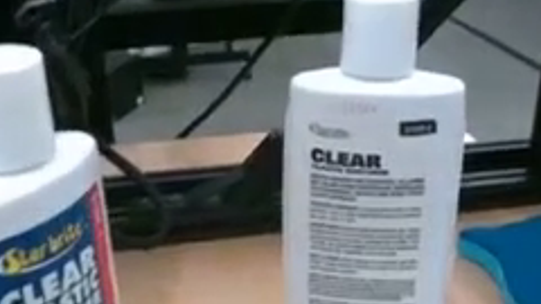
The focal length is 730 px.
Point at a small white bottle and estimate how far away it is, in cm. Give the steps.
Location: (375, 111)
Opposite edges: (284, 154), (460, 160)
Apparent size = sqrt((460 - 284)^2 + (160 - 154)^2) = 176 px
Real size ≈ 6.7 cm
Distance = focal length * real size / apparent size = 730 * 6.7 / 176 = 27.8 cm
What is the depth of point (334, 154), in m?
0.274
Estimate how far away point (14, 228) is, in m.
0.195
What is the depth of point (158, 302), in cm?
40.8
